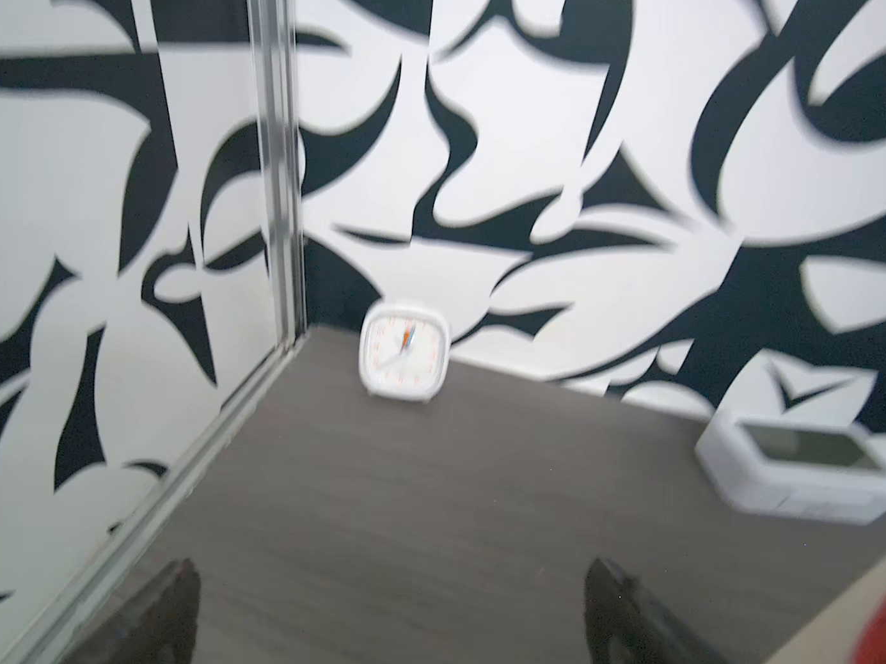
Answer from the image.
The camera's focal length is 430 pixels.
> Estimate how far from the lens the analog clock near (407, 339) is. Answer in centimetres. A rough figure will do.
44 centimetres
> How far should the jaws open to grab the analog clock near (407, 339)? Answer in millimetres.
91 millimetres
